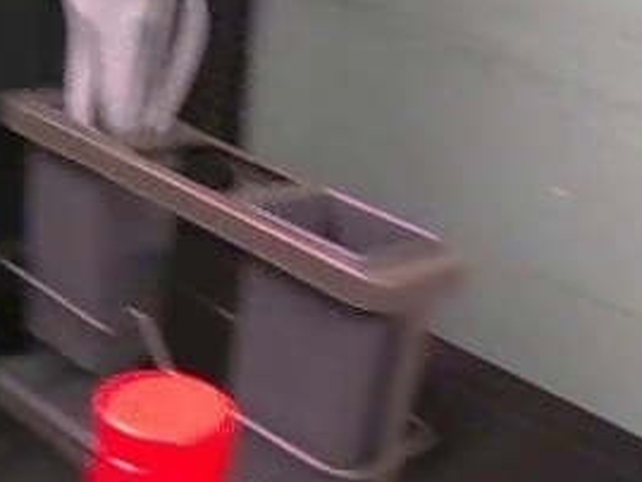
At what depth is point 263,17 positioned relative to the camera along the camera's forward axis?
109.5cm

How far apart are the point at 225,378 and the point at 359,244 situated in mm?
217

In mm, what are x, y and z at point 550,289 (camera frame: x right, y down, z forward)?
(228, 49, 917)

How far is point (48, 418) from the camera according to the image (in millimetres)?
474

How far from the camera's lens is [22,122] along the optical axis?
44.4 cm

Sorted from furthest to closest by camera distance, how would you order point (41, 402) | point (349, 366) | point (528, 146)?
1. point (528, 146)
2. point (41, 402)
3. point (349, 366)

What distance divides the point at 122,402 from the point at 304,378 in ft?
0.527

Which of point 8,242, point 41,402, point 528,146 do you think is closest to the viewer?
point 41,402

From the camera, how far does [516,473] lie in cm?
51.3

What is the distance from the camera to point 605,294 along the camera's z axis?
0.879m

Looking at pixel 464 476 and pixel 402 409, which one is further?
pixel 464 476

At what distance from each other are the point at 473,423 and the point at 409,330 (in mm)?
225

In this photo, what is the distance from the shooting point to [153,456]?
0.198 m

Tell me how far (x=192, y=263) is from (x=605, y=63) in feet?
1.348

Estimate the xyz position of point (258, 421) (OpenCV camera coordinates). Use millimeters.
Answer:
(-25, 74, 387)

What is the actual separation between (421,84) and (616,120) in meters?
0.216

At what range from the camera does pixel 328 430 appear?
36.3cm

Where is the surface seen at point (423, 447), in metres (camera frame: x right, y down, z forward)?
(0.059, 0.118, 0.527)

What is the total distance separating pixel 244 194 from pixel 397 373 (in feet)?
0.307

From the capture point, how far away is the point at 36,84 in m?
1.056

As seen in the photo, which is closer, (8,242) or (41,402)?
(41,402)

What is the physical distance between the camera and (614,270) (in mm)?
869
